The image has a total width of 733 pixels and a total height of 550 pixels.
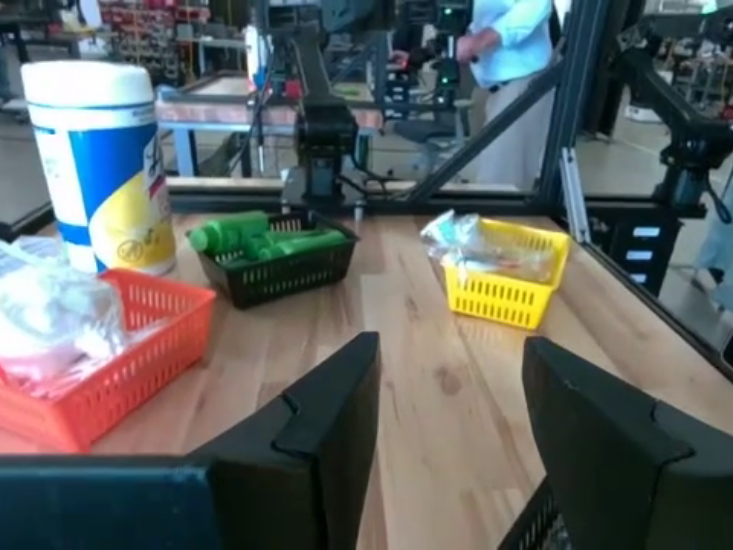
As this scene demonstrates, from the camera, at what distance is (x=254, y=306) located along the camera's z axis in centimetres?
51.0

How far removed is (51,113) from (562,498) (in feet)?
1.727

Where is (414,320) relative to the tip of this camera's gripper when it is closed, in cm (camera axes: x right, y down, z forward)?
(3.0, 2.5, 38.6)

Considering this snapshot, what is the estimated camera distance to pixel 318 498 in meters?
0.061

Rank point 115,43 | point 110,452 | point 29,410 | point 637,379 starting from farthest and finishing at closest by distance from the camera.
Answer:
1. point 115,43
2. point 637,379
3. point 110,452
4. point 29,410

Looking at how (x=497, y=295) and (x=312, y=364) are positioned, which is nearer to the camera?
(x=312, y=364)

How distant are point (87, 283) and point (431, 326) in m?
0.290

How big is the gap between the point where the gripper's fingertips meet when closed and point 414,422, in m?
0.271

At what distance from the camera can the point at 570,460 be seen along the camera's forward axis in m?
0.079

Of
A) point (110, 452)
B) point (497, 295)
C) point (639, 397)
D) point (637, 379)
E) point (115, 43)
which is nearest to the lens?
point (639, 397)

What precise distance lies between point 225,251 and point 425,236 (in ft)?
0.669

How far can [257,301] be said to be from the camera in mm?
507

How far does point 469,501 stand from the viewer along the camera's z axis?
0.984ft

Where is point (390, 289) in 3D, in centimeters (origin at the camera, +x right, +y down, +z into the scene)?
(2.8, 1.6, 55.1)

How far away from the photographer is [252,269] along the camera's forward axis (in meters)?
0.483

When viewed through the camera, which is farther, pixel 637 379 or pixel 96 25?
pixel 96 25

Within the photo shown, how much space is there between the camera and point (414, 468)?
1.064 ft

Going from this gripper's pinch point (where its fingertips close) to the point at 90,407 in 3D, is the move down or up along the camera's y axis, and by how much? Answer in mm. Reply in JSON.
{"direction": "down", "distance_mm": 65}

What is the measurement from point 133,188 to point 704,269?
9.278 ft

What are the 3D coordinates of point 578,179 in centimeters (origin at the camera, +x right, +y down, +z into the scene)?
(31.8, -14.3, 71.8)

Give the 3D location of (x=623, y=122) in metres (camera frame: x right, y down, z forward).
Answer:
(2.487, -1.470, 4.573)

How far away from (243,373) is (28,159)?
15.137 ft

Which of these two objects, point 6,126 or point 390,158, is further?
point 6,126

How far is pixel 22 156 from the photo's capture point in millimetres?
4167

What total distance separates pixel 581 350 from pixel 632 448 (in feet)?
1.387

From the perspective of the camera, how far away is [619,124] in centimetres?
458.4

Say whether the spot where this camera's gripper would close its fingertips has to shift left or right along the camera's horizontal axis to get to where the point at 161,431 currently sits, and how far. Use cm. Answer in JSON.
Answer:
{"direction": "left", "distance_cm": 16.1}
